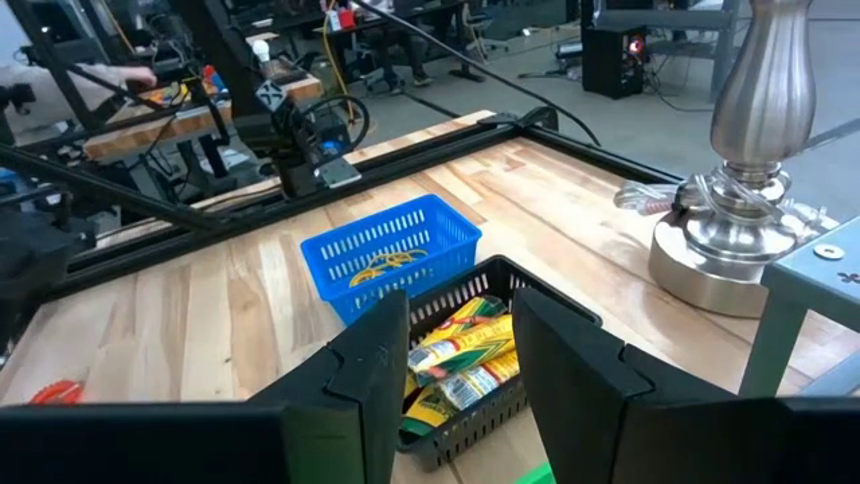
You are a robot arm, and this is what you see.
(1) State the distance between the gripper fingertips and the yellow packet at x=432, y=410.
Solution: 8.1 inches
(2) Tell me the sideways offset of the black tray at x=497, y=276 relative to the end effector.
Solution: Right: 1.9 inches
(3) From the tips of the fingers, how far forward along the approach axis is the black tray?
Solution: 9.3 inches
